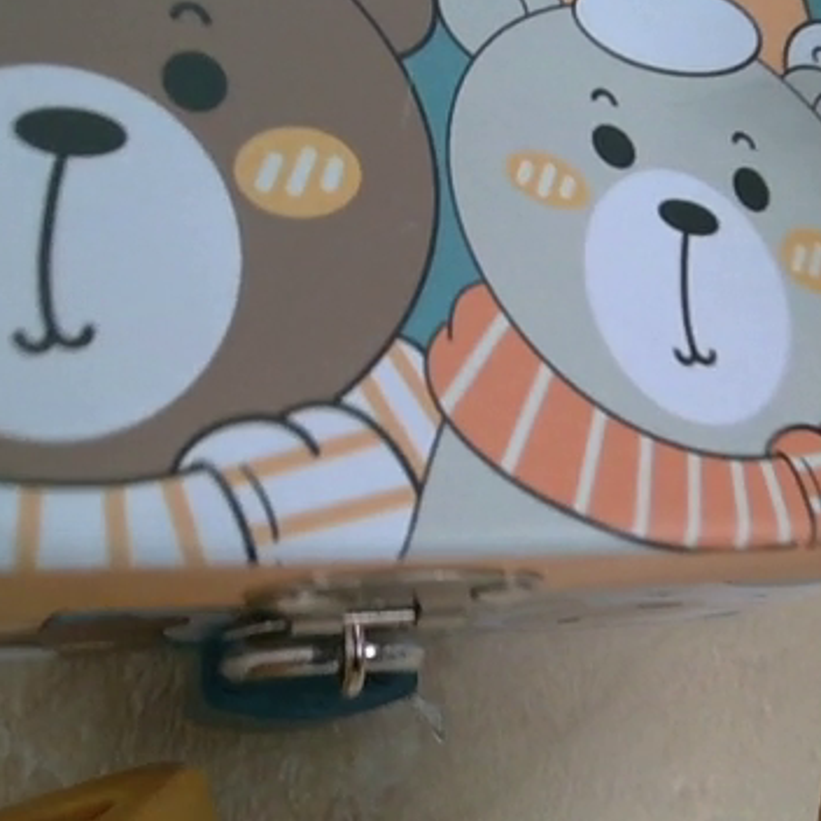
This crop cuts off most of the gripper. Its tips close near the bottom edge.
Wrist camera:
<question>In the gripper's frame of reference, is the bear-patterned tin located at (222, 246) up or down from the jaws' axis, and how much (m)? Reply in plain English.</question>
<answer>In the gripper's frame, the bear-patterned tin sits relative to its pointing line, up or down, at 0.058 m up.</answer>
<question>In the left-right direction, how far is the bear-patterned tin from the fingers (m)? Reply in plain English.</question>
<answer>In the left-right direction, the bear-patterned tin is displaced from the claw by 0.020 m to the left.</answer>
